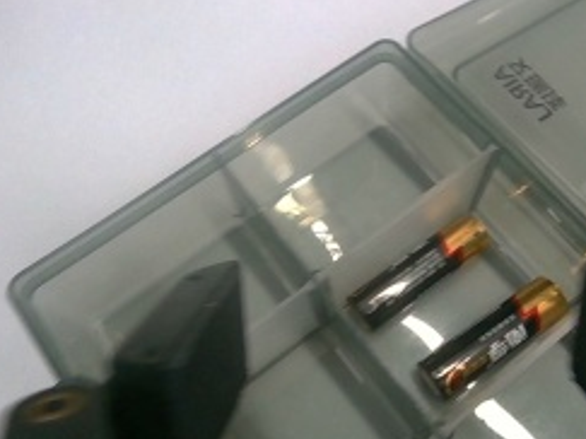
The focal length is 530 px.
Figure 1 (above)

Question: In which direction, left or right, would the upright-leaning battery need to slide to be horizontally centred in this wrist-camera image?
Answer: left

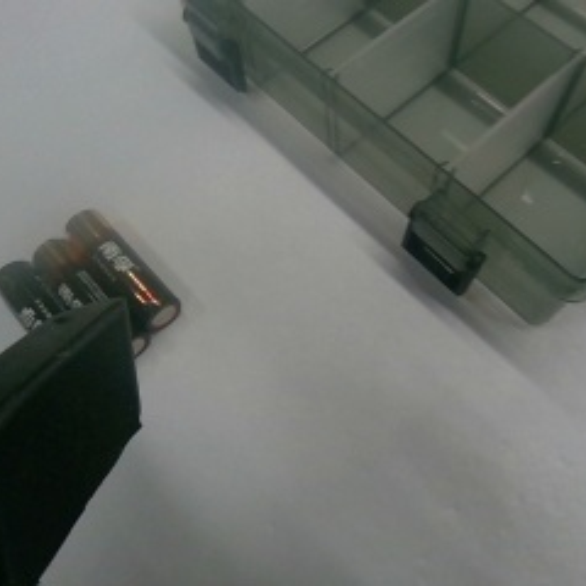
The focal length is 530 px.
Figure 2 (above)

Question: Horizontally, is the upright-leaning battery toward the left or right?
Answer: left

